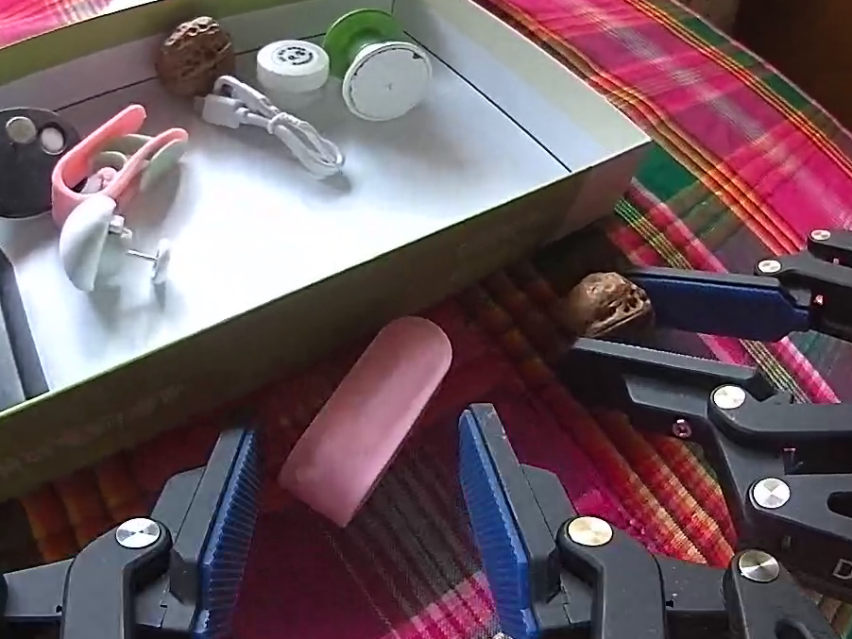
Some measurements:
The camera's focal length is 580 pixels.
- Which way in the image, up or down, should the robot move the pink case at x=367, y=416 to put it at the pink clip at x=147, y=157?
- Up
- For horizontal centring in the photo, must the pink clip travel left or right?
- Right
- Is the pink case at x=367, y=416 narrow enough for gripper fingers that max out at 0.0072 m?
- No
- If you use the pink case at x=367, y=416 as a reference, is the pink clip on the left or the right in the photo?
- Left
